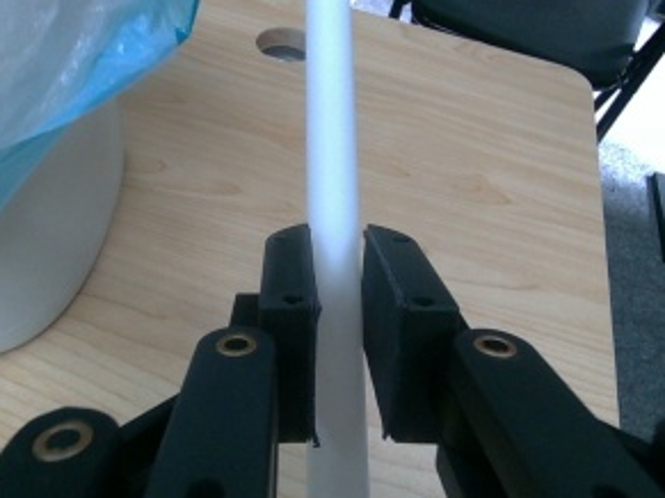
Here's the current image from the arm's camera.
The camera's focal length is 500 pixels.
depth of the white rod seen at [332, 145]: 104 mm
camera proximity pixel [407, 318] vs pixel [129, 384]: pixel [407, 318]
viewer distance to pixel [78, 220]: 220 mm
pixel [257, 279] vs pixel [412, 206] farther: pixel [412, 206]
